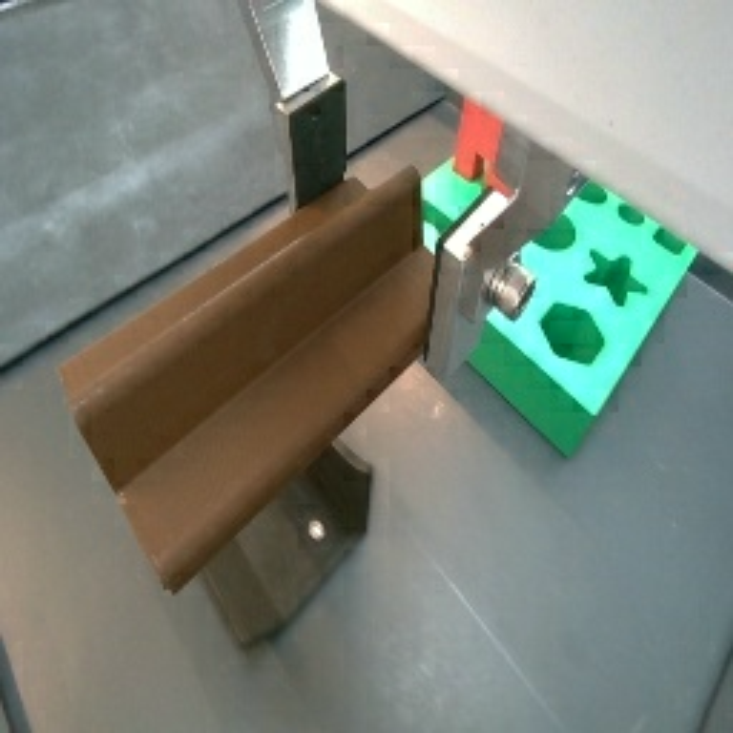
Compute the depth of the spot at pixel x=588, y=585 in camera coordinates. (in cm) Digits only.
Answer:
32
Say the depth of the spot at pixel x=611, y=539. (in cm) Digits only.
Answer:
33
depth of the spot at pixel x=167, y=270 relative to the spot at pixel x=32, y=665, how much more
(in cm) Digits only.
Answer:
17
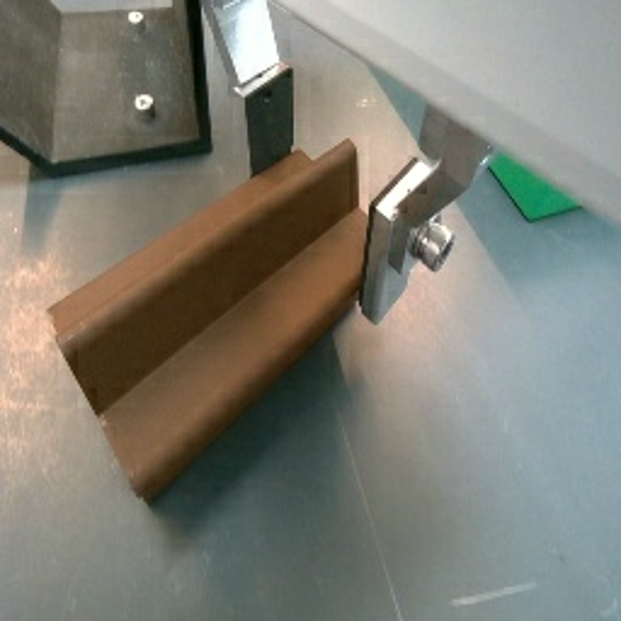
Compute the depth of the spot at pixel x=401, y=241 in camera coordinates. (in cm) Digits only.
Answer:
12
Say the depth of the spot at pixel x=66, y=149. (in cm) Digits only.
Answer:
18
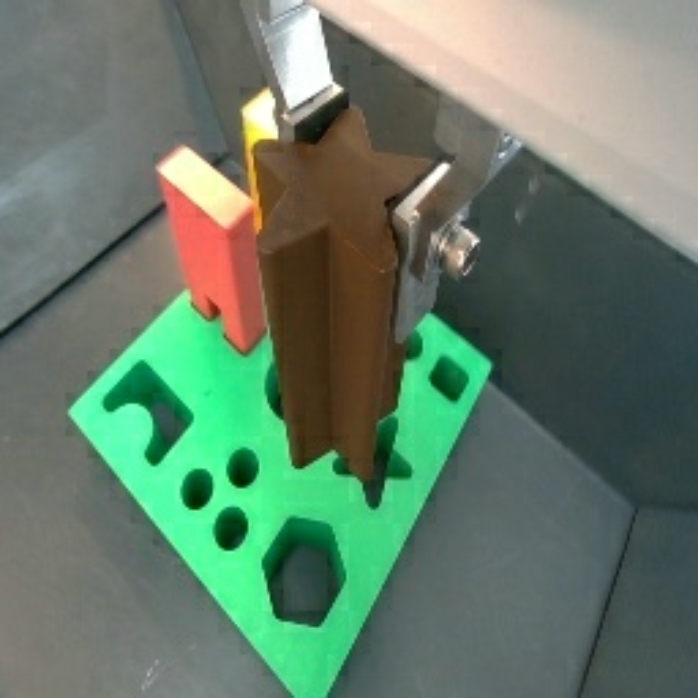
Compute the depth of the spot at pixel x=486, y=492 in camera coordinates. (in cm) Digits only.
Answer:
35
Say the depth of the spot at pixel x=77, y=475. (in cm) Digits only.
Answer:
33
